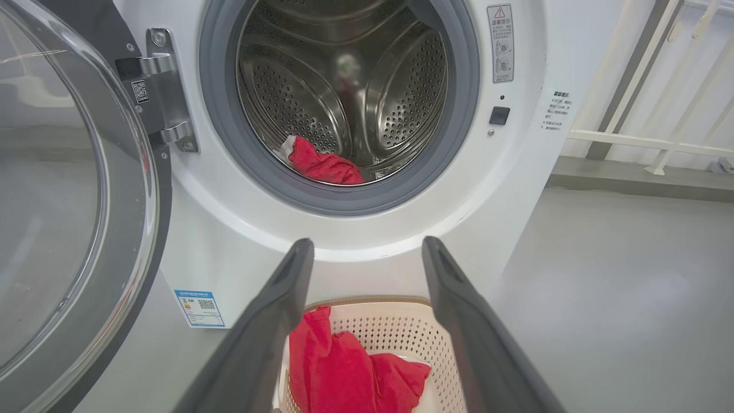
The distance of the steel drum seen at x=348, y=84 from the machine seen at x=367, y=279 is about forty-one centimetres.
The distance of the spot at x=661, y=65 from the spot at x=539, y=302 is about one hundred twenty-eight centimetres.
The distance of the spot at x=652, y=18 from the spot at x=438, y=163 is about one hundred forty-two centimetres.
